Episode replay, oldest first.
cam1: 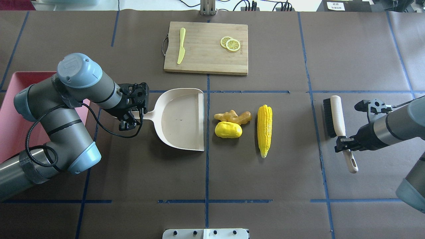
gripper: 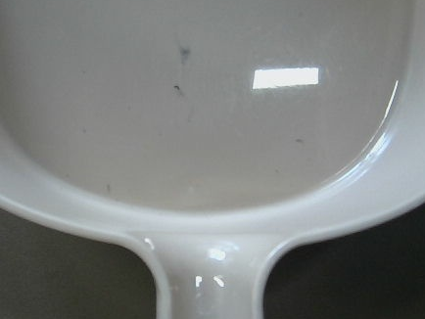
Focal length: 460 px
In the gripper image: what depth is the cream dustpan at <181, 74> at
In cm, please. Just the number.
20.6
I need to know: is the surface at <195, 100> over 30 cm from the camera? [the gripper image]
No
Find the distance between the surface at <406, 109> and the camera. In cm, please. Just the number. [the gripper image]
20.8
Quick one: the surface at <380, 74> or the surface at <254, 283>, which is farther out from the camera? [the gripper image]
surface at <380, 74>
